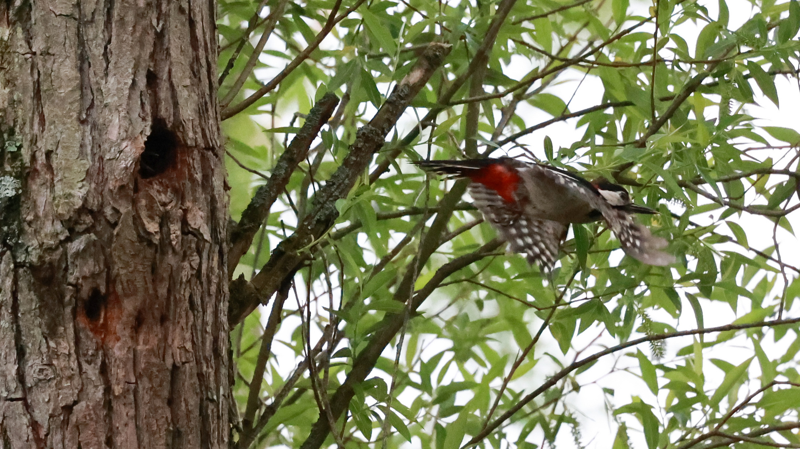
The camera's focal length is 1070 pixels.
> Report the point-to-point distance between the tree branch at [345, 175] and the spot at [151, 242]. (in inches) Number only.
8.5
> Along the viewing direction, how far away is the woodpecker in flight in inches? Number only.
44.5
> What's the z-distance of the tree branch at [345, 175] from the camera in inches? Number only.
37.0
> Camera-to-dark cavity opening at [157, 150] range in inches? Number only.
31.7
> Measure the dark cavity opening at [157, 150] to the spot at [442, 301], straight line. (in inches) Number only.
22.8
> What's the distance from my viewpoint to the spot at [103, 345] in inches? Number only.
30.1
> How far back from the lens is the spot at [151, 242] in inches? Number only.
30.6
